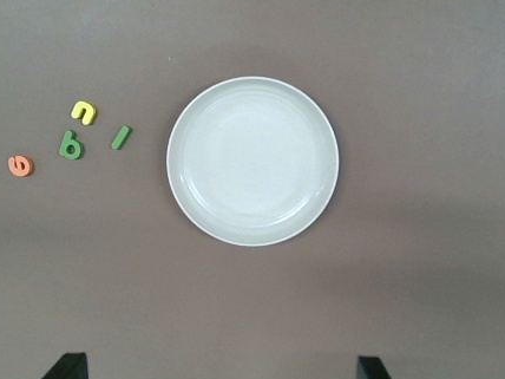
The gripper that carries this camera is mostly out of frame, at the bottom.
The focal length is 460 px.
**How much do the fingers need to go left or right to get in line with the plate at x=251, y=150? No need to be exact.**
1 centimetre to the right

**Is the plate higher or lower than the gripper's aim point in the wrist camera, and by what distance?
Options: 7 centimetres up | 7 centimetres down**
7 centimetres up

**Along the approach axis only, how far from the fingertips to the plate?
Options: 39 centimetres | 63 centimetres**
39 centimetres

